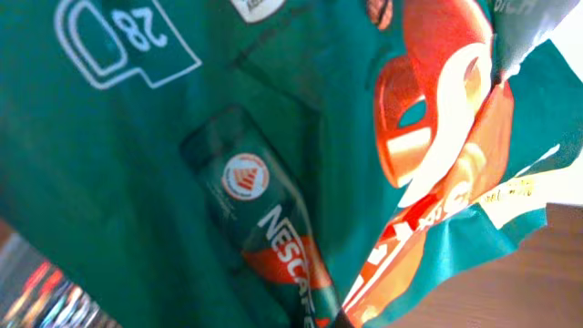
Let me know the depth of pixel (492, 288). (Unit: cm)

50.2

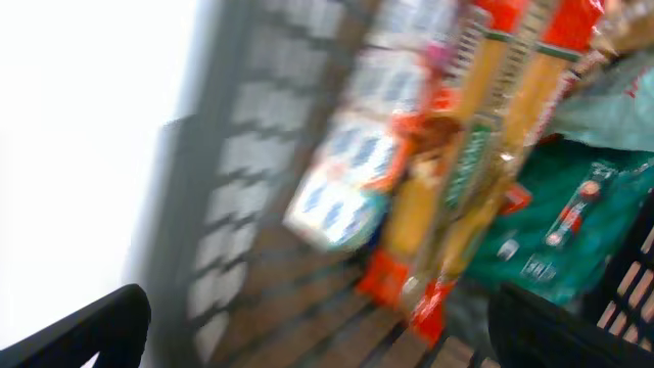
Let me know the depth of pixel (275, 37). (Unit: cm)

22.0

